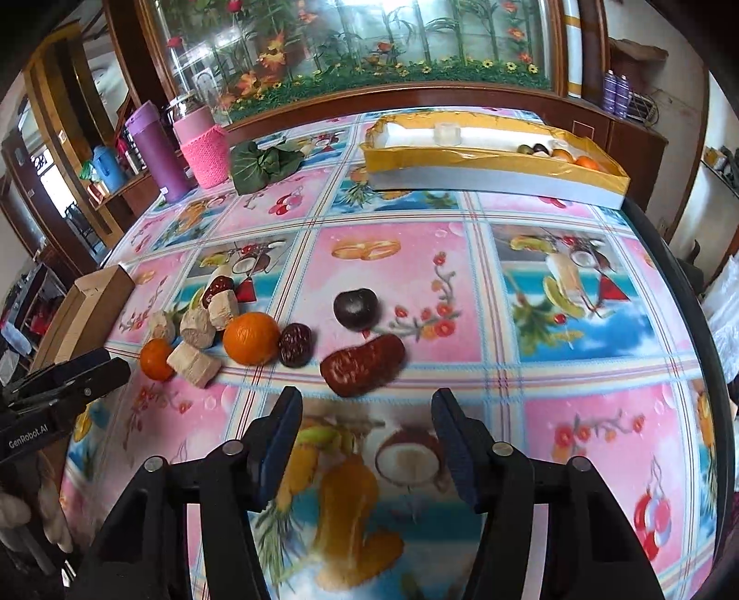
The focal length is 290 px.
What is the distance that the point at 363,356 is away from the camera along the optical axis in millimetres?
137

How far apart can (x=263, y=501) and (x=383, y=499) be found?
0.07 metres

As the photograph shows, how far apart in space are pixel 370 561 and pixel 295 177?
39.6 centimetres

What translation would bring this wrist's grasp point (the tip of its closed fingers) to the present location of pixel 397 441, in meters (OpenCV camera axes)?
(0.015, 0.025, 0.002)

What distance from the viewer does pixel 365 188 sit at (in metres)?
0.28

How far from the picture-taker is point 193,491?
0.06 m

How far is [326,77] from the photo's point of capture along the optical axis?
2.976ft

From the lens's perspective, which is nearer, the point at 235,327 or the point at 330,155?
the point at 235,327

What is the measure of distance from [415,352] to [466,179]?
0.601ft

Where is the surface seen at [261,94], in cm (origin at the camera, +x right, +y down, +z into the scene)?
(-48.3, -104.2, 94.8)

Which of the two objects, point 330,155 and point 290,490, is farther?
point 330,155

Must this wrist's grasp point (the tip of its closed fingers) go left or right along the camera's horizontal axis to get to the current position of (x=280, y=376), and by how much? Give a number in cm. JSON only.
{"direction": "left", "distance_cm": 5.3}

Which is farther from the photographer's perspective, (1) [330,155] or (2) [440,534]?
(1) [330,155]

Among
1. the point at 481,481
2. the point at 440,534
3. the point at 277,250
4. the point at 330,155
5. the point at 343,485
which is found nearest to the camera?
the point at 481,481

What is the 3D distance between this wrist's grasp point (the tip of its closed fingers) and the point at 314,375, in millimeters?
45

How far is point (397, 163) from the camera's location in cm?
23.5

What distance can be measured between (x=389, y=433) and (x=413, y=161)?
226mm

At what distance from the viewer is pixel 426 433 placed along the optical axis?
0.13 meters

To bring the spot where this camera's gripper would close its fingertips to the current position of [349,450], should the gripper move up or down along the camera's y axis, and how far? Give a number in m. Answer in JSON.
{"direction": "down", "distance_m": 0.030}

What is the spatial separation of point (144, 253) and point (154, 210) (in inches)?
7.90

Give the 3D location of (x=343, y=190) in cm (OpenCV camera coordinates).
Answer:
(-2.4, -13.8, 28.5)

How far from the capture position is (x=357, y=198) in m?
0.27

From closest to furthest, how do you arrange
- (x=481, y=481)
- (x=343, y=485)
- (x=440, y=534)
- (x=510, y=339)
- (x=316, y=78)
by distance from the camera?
(x=481, y=481)
(x=440, y=534)
(x=343, y=485)
(x=510, y=339)
(x=316, y=78)

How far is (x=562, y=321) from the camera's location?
0.491 ft

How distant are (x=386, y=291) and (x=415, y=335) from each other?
1.56 inches

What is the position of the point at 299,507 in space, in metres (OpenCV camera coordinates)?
(-0.033, 0.095, 0.116)

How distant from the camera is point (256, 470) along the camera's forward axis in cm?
7.0
